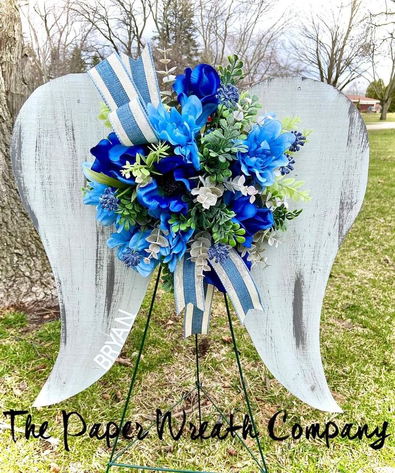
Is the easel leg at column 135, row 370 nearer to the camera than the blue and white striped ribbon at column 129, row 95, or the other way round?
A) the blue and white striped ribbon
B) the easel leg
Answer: A) the blue and white striped ribbon
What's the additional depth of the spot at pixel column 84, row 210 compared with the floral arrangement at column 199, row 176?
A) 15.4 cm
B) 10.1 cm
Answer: A) 15.4 cm
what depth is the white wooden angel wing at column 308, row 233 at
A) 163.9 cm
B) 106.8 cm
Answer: B) 106.8 cm
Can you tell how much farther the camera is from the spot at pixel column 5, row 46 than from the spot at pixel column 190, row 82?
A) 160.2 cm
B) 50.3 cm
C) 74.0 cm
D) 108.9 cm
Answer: C) 74.0 cm
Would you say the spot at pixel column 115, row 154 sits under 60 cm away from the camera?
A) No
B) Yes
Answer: A) No
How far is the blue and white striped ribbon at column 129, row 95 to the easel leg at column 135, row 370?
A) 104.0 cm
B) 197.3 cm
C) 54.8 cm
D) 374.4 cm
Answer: C) 54.8 cm
